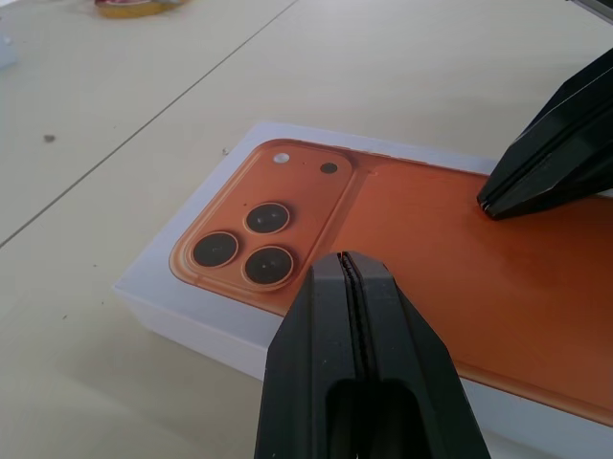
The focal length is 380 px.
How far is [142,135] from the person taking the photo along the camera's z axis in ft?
0.73

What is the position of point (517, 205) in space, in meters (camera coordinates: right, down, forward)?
(0.064, -0.008, 0.114)

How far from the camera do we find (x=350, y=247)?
120 millimetres

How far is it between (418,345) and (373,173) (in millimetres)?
87

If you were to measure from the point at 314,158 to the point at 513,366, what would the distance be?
0.322 feet

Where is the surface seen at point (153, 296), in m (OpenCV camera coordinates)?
(-0.046, 0.020, 0.114)

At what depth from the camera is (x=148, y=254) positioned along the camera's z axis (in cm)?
12.7

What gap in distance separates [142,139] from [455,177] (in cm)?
17.4

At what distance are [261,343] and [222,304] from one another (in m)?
0.02

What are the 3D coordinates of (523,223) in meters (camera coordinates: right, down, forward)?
(0.069, -0.002, 0.118)

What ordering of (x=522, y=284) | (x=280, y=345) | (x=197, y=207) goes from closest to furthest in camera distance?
(x=280, y=345), (x=522, y=284), (x=197, y=207)

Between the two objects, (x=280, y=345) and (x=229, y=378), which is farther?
(x=229, y=378)

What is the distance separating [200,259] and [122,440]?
0.06 meters

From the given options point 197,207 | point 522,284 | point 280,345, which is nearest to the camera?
point 280,345

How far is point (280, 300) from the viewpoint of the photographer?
4.26 inches

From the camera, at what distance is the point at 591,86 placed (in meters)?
0.10

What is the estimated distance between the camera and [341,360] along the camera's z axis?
61 millimetres

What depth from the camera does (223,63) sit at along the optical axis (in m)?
0.28

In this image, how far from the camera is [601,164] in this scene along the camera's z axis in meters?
0.10

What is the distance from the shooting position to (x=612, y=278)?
10.3 cm

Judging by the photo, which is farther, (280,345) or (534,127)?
(534,127)

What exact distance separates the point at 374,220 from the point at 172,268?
67 millimetres

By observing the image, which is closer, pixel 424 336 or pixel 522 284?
pixel 424 336
